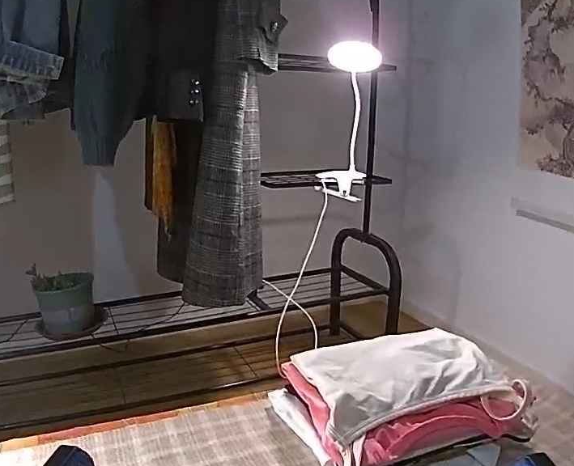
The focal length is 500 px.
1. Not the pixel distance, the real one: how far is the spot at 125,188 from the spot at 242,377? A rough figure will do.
It's about 0.7 meters.
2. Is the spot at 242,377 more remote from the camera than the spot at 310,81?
No
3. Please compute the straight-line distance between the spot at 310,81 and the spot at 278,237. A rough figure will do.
I get 0.6 meters.
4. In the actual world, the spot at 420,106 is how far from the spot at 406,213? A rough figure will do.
Around 0.4 meters, point to point.
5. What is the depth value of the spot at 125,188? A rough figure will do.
Depth: 1.5 meters.
